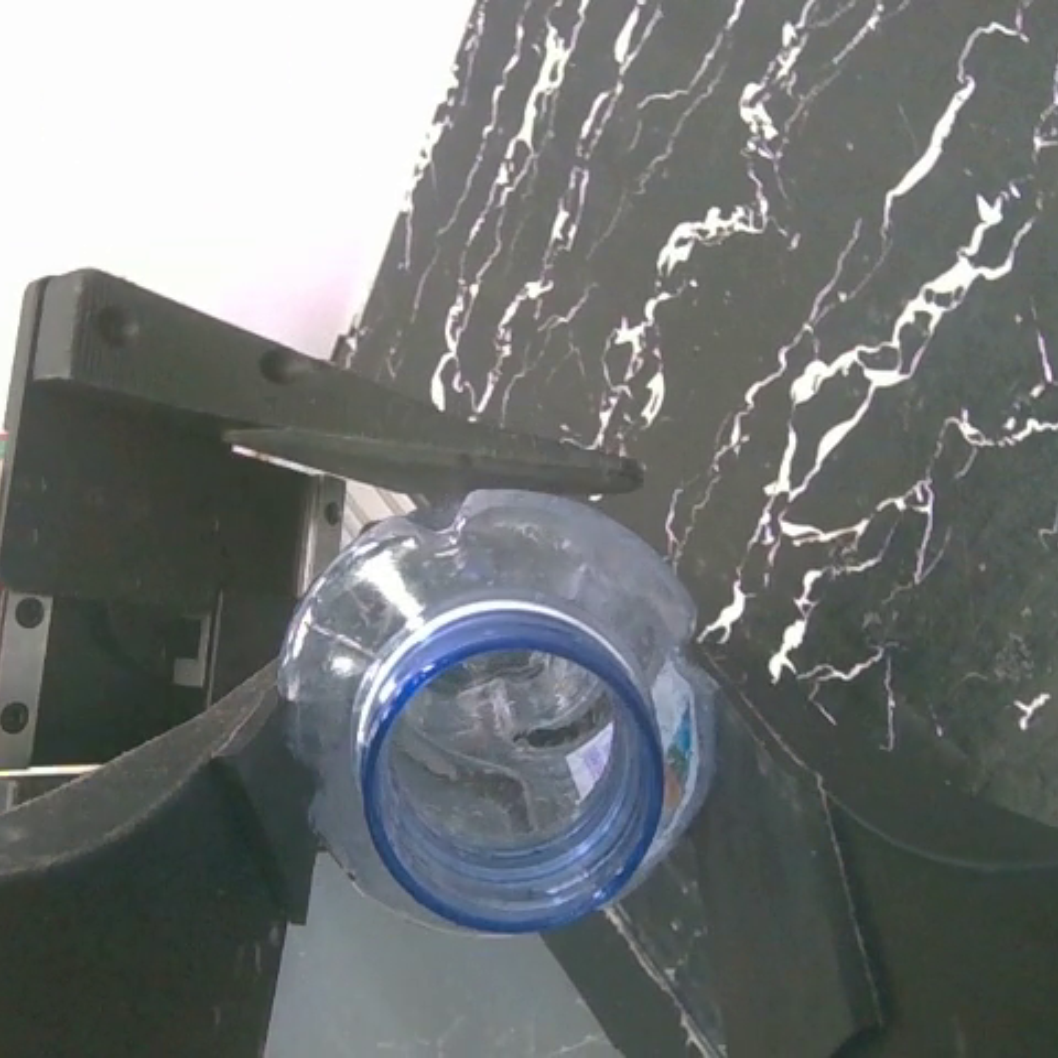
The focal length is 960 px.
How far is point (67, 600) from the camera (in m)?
0.186
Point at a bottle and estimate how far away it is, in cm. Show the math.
Location: (497, 688)
Edges: (449, 509), (559, 924)
Size in the image = sqrt((559 - 449)**2 + (924 - 509)**2) = 429 px
Real size ~ 5.6 cm
Depth = focal length * real size / size in the image = 960 * 5.6 / 429 = 12.5 cm
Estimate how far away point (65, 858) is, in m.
0.066
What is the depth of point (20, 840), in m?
0.072
